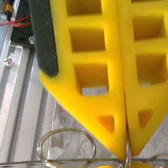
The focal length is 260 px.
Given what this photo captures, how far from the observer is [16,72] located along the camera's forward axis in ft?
1.330

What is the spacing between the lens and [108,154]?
1.210 ft

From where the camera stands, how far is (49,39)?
79mm

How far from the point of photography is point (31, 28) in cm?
42.5

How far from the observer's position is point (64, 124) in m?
0.380

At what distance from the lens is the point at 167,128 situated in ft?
1.282

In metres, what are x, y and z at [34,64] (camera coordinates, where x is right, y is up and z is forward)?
(-0.074, 0.029, 0.413)

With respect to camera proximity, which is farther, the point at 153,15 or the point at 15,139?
the point at 15,139

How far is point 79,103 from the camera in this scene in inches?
3.17

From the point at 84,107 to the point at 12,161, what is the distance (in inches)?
11.96

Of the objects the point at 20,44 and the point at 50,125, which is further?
the point at 20,44

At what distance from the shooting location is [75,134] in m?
0.375

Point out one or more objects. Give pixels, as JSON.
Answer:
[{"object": "keyring", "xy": [66, 148]}]

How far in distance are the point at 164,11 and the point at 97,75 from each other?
0.030m

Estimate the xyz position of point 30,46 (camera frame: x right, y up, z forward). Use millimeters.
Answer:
(-82, 58, 421)

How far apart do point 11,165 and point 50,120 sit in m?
0.076

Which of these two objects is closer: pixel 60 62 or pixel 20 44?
pixel 60 62
